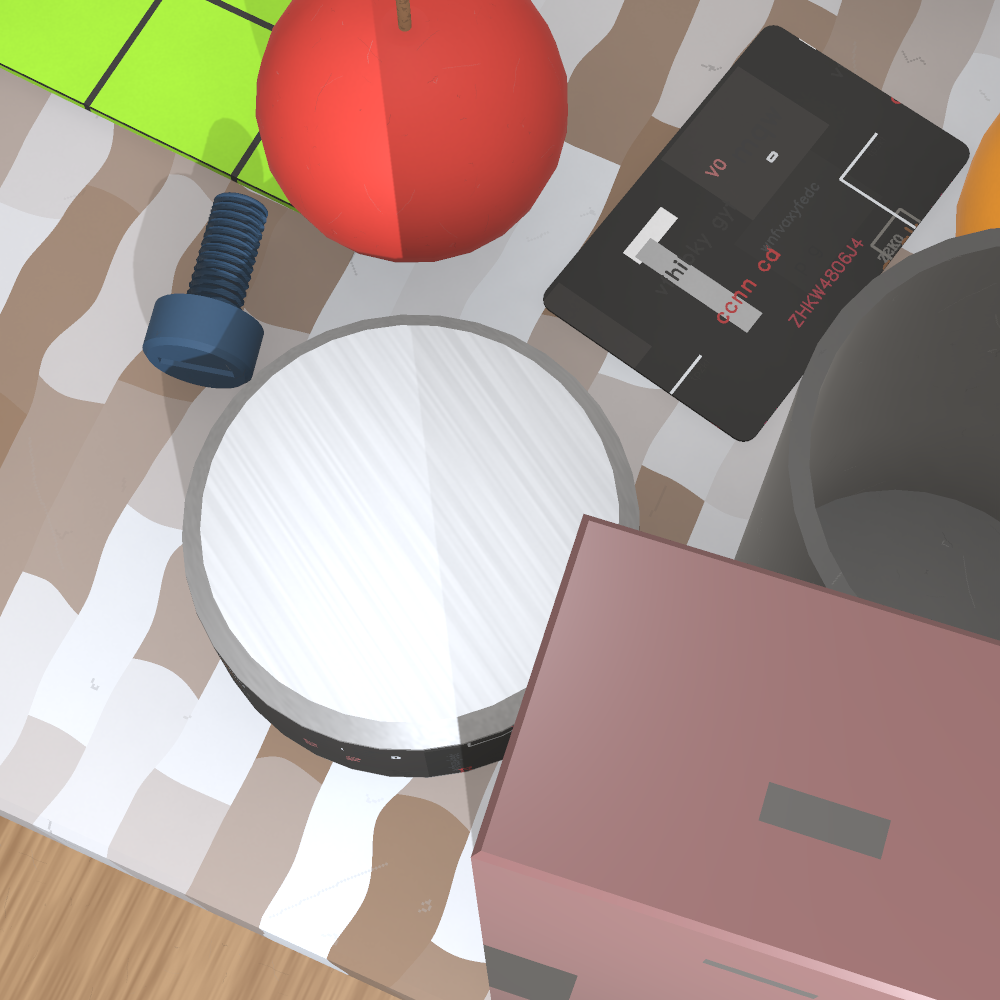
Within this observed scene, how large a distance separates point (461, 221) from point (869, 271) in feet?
0.305

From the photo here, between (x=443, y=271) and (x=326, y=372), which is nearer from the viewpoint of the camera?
(x=326, y=372)

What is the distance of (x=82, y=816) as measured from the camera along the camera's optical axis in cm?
36.7

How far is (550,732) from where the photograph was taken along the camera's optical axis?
18.7 centimetres

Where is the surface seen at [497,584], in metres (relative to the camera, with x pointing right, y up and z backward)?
(0.000, -0.015, -0.345)

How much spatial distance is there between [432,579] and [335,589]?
0.058 ft

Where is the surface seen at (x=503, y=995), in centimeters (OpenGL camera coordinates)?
(0.1, -8.7, -33.5)

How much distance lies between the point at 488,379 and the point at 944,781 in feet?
0.608

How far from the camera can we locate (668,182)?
1.344 ft

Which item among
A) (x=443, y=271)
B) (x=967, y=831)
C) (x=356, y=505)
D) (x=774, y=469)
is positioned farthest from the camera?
(x=443, y=271)

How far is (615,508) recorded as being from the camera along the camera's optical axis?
350mm

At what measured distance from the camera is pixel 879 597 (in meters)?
0.376

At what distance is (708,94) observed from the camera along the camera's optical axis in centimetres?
41.7

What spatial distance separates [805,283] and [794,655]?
223mm

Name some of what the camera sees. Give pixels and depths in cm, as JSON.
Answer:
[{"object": "can", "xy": [396, 535], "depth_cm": 34.8}]

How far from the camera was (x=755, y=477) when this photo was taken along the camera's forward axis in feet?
1.274

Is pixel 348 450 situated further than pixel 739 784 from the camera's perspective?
Yes

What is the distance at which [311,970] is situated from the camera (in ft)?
4.131
